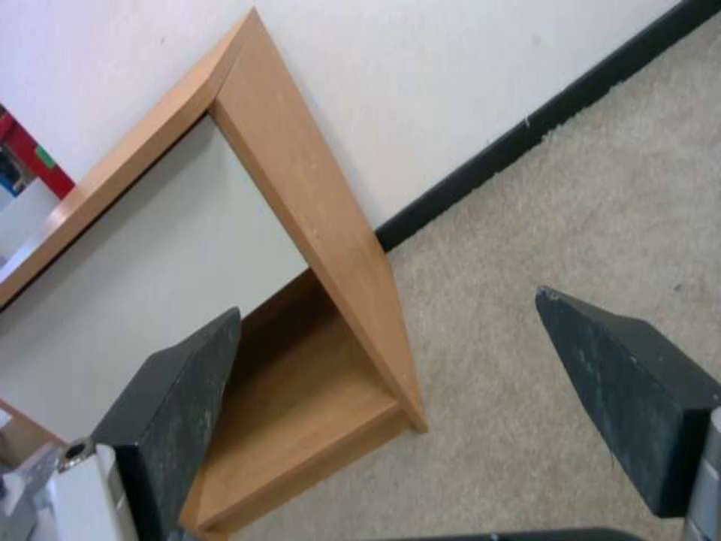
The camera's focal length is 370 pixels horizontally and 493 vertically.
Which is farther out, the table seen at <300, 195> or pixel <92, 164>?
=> pixel <92, 164>
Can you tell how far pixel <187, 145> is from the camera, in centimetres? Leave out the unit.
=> 33.0
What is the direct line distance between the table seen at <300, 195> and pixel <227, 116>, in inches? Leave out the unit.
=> 4.7
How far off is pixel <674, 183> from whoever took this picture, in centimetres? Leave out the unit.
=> 55.7
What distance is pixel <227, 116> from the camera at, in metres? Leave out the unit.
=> 0.326
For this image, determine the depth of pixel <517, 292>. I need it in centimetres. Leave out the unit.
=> 60.2
